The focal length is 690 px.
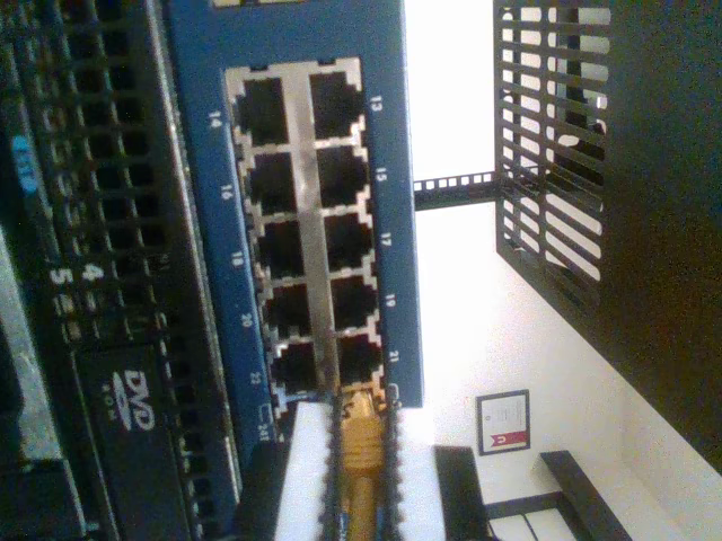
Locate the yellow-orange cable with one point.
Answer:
(359, 457)

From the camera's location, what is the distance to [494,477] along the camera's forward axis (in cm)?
483.9

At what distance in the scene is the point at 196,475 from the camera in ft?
0.48

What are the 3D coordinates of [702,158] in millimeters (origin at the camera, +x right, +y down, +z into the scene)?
(146, -48, 304)

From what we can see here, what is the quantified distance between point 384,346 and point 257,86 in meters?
0.06

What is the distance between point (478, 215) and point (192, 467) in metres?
3.92

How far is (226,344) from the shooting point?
150 millimetres

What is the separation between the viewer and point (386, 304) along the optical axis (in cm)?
15.4

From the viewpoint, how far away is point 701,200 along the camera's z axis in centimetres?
30.9

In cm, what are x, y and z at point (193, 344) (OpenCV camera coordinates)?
(-3.5, 1.5, 13.8)

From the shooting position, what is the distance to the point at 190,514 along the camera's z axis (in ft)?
0.49

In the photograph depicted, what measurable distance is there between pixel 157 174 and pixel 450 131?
286.2 centimetres

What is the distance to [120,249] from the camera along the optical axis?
0.423 feet

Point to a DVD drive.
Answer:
[137,407]

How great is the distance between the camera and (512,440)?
15.752ft

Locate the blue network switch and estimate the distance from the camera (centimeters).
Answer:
[395, 169], 14.3 centimeters

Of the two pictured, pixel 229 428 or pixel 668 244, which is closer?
pixel 229 428

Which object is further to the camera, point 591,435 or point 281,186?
point 591,435

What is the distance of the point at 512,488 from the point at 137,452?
508.0 cm

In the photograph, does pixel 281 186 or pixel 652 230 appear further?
pixel 652 230
